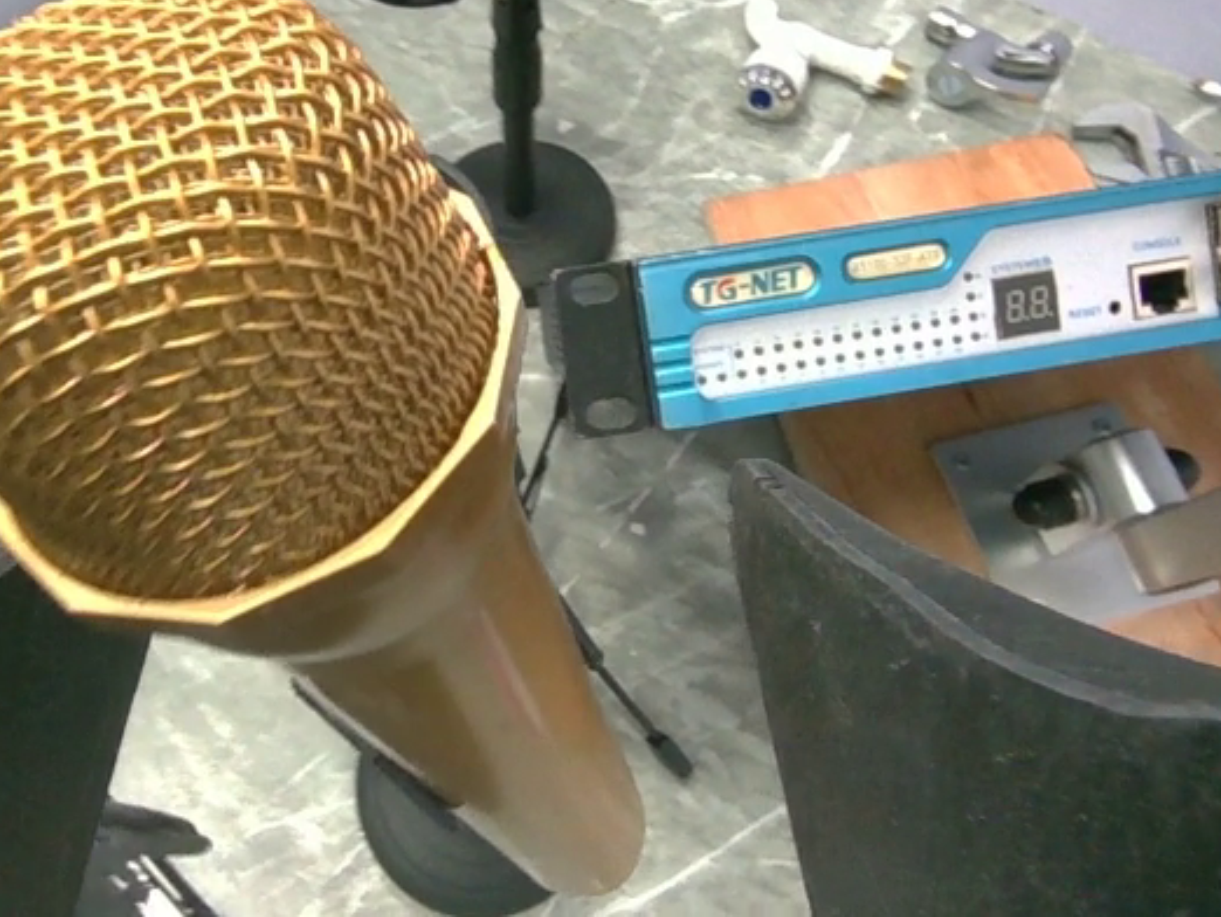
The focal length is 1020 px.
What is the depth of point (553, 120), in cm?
62.9
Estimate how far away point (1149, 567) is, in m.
0.412
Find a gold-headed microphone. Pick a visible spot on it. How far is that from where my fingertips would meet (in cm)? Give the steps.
Where the fingertips would meet: pixel (444, 478), depth ≈ 14.9 cm
Gold-headed microphone: pixel (185, 286), depth ≈ 6.8 cm
Ahead = object depth - fingertip depth = 6.8 - 14.9 = -8.1 cm
Right of the fingertips ≈ -1.4 cm
Down from the fingertips ≈ -2.3 cm
Straight-line distance = √(ahead² + right² + down²) = √((-8.1)² + (-1.4)² + (-2.3)²) = 8.5 cm
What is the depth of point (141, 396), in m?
0.069
